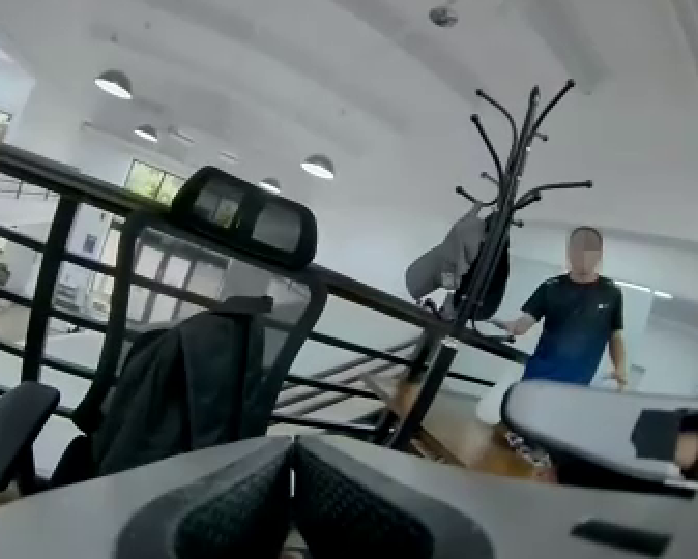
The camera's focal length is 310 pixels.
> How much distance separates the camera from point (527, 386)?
It's about 5.5in away.
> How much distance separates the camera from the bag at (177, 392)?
It's about 14.0in away.
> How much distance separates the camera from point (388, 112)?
It's about 172.5in away.
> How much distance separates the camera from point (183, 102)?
It's about 156.6in away.
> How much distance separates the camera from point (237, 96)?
It's about 168.8in away.
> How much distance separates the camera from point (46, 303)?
It's about 25.7in away.
